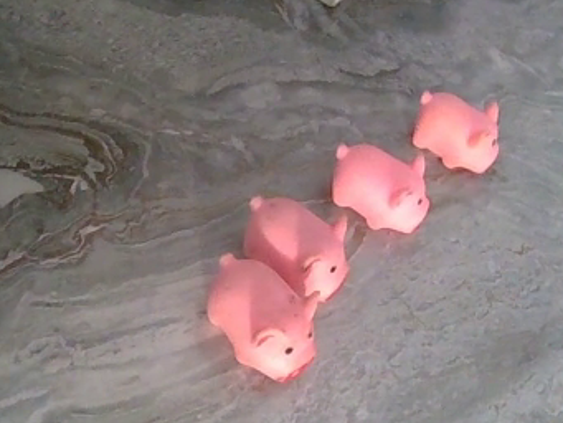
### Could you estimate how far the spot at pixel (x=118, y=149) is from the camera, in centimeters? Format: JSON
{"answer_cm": 28.4}

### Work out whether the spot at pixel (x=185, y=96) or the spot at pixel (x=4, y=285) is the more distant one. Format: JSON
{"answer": "spot at pixel (x=185, y=96)"}

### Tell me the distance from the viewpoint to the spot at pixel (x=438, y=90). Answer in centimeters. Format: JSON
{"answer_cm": 37.9}

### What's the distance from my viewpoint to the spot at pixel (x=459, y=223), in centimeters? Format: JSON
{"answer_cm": 32.2}

